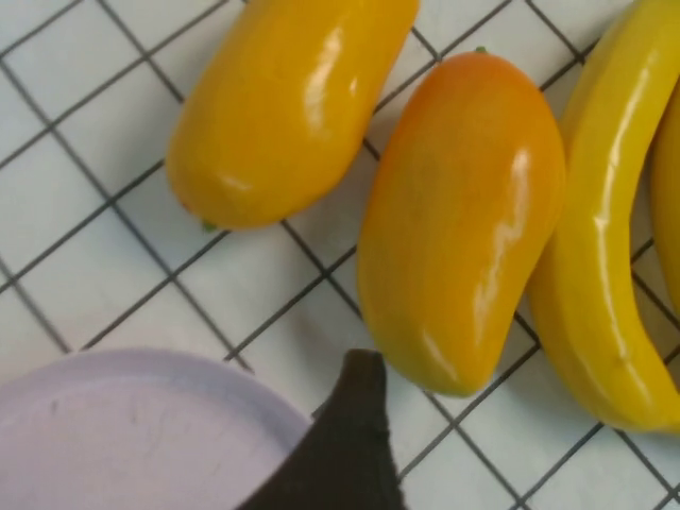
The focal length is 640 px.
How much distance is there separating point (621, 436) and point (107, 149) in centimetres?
24.9

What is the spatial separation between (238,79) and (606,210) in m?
0.142

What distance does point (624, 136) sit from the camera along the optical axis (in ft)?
0.787

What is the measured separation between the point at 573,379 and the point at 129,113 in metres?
0.217

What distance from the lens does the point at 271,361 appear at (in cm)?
26.8

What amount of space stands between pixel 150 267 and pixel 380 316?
10.6 cm

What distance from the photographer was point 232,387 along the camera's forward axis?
0.842 ft

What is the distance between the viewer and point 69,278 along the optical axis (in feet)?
0.894

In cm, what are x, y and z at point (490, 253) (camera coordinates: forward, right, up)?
(21.6, 5.2, 0.3)

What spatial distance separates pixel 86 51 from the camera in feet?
0.955

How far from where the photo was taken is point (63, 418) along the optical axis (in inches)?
10.14

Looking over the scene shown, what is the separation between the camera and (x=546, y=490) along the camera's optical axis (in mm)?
261

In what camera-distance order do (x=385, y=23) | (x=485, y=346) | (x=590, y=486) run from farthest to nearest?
(x=590, y=486)
(x=385, y=23)
(x=485, y=346)

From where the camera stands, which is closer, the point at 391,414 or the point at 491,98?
the point at 491,98

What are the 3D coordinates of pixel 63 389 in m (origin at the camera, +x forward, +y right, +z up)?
(0.258, -0.108, -0.050)

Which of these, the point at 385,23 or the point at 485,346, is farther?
the point at 385,23

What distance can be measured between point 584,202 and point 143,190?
0.180 metres

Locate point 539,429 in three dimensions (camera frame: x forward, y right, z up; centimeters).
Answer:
(26.5, 8.3, -6.8)

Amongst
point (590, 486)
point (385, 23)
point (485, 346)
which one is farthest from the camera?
point (590, 486)

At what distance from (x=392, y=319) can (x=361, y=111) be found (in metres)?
0.077

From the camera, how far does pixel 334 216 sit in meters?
0.279

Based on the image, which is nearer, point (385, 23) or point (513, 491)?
point (385, 23)

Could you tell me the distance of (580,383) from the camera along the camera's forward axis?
0.795ft
